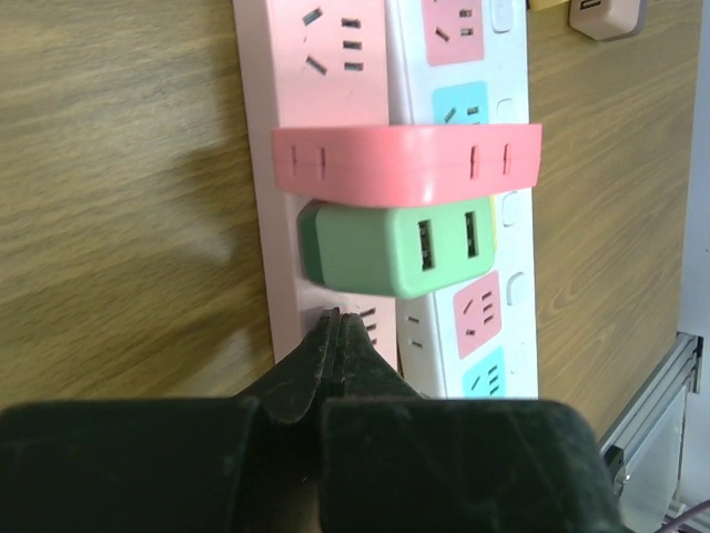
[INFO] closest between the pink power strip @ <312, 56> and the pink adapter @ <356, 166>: the pink adapter
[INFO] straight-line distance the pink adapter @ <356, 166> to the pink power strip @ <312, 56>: 0.059 metres
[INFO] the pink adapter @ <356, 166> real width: 0.016 metres
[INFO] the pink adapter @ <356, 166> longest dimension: 0.069 metres
